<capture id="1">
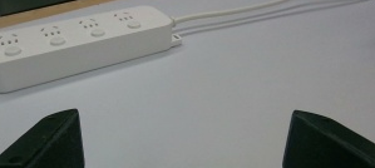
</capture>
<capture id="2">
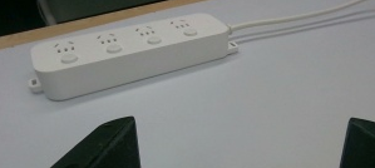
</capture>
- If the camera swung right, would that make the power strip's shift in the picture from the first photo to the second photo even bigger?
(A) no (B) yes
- A
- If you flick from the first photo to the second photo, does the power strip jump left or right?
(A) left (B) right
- B
